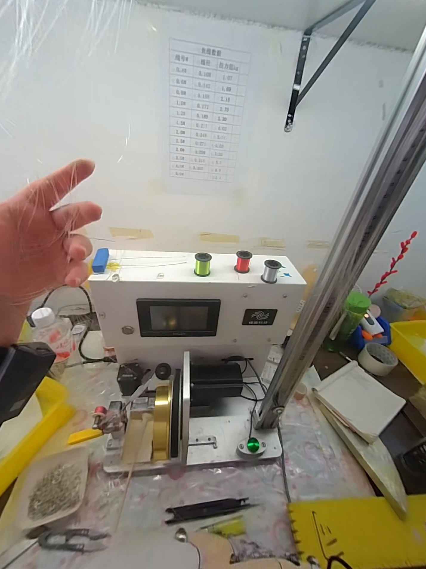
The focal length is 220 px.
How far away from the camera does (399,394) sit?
0.557 metres

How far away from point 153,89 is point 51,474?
75.5 centimetres

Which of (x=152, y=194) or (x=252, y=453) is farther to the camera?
(x=152, y=194)

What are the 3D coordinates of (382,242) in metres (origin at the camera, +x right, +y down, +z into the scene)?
(0.923, -0.228, 1.222)

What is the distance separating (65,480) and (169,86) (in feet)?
2.522

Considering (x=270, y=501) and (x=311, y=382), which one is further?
(x=311, y=382)

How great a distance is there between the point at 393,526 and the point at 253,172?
74.4 centimetres

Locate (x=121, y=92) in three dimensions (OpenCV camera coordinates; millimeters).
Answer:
(-185, -390, 456)

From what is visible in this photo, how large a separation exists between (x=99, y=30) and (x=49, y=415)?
721mm

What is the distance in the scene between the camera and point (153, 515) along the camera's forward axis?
38.3 cm

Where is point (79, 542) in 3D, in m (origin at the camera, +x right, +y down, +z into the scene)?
(-0.209, 0.403, 0.351)

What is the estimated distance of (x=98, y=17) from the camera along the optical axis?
1.299 feet

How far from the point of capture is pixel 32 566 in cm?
33.0

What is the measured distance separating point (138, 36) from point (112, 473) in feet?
2.625

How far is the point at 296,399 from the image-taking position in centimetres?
56.0

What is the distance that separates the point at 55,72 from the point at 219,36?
323 mm

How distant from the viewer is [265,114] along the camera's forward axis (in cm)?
49.3

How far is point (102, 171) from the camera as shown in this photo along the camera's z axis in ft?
1.738

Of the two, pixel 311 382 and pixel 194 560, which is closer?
pixel 194 560

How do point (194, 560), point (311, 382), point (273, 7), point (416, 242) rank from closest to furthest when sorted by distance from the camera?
point (194, 560), point (273, 7), point (311, 382), point (416, 242)

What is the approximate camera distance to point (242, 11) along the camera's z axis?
1.310ft

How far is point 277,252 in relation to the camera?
2.171 ft

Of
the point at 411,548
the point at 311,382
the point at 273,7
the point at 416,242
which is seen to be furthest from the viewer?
the point at 416,242
